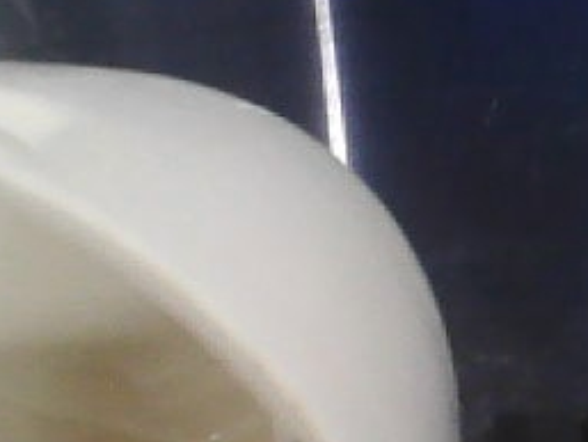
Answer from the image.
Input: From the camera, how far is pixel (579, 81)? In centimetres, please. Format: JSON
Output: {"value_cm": 38.4}
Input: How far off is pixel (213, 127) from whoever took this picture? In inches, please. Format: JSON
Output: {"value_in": 4.5}
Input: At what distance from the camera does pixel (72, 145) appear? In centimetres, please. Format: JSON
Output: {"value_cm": 9.4}
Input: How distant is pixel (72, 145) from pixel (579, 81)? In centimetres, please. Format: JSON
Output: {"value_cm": 31.5}
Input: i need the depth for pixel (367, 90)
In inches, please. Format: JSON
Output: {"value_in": 16.4}
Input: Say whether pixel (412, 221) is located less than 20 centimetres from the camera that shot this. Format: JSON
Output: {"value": false}
